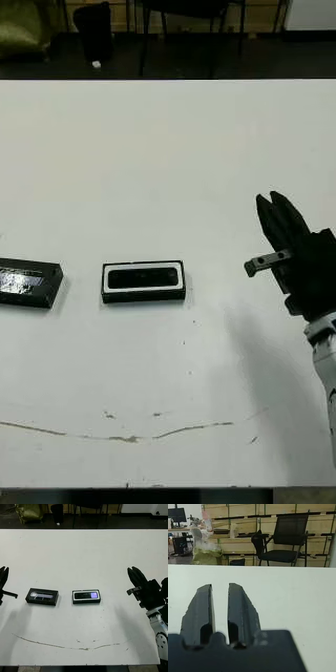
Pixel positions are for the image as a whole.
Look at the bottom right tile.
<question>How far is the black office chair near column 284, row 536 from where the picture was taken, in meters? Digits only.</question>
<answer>2.598</answer>
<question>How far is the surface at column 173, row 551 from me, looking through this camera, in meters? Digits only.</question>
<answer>4.548</answer>
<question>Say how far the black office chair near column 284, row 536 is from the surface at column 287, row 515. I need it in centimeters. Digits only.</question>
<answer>45.0</answer>
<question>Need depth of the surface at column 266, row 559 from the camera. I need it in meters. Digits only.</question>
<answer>2.400</answer>
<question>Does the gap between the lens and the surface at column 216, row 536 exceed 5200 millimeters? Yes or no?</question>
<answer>no</answer>
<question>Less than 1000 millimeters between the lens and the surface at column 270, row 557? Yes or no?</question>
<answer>no</answer>
